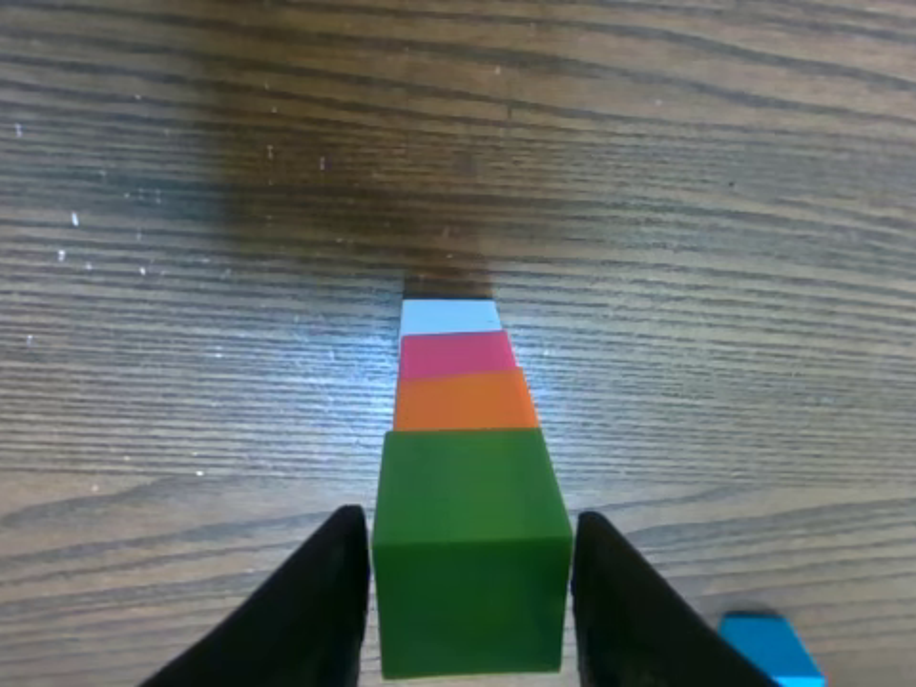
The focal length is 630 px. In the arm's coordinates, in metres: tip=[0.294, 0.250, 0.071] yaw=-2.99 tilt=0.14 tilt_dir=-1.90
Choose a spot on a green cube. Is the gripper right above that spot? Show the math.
Green cube: pixel (472, 531)
Spot straight below the gripper: (468, 541)
Gap right in the image ≈ -0.001 m
Gap up in the image ≈ 0.013 m
Image right, in the arm's axes = (cos(yaw), sin(yaw)) = (cos(-2.99), sin(-2.99)) = (-0.989, -0.151)
Image up, in the arm's axes = (-sin(yaw), cos(yaw)) = (0.151, -0.989)
Move = gap right · image right + gap up · image up = -0.001 · (-0.989, -0.151) + 0.013 · (0.151, -0.989) = (0.003, -0.013) m
Goal = tip + move = (0.294, 0.250) + (0.003, -0.013) = (0.297, 0.237) m
Length of the move = √(0.003² + (-0.013)²) = 0.013 m
Lined up (within 0.02 m)? 0.013 < 0.02, so yes
